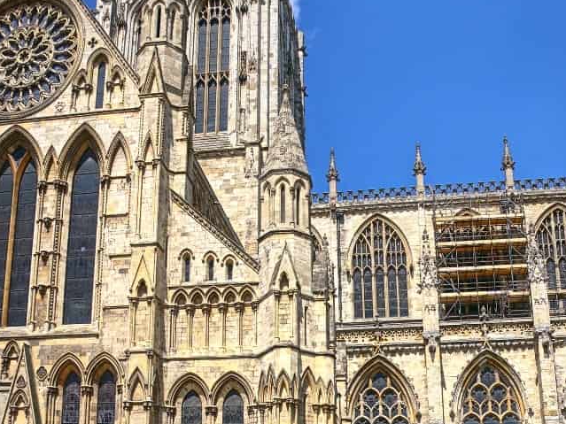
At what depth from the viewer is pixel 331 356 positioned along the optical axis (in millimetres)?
24855

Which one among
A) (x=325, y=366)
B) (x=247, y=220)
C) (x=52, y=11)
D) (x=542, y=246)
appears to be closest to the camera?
(x=325, y=366)

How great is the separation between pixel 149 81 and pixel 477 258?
25.8 meters

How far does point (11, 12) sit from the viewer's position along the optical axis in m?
30.7

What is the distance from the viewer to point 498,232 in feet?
156

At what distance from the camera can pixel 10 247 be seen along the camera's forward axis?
2766 cm

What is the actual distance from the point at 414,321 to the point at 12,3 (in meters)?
24.4

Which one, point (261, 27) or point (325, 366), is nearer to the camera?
point (325, 366)

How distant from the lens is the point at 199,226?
2650cm

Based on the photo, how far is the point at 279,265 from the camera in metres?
25.0

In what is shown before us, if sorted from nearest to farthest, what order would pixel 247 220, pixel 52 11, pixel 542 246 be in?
pixel 52 11 < pixel 247 220 < pixel 542 246

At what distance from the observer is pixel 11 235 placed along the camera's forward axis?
27827mm

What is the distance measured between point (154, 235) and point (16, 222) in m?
5.03

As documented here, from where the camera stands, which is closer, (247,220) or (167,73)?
(167,73)

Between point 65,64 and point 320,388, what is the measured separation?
13.4 meters

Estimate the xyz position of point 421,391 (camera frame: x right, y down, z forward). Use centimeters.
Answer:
(567, 737, 3736)

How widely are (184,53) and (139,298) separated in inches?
347

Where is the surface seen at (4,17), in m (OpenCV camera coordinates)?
(-9.34, -6.55, 30.69)

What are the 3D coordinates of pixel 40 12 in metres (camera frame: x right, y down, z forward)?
(-8.10, -6.66, 30.48)

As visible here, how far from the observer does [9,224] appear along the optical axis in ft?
91.9

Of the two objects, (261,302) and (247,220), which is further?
(247,220)

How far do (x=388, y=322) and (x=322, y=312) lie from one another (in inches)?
834

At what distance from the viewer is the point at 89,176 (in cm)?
2808
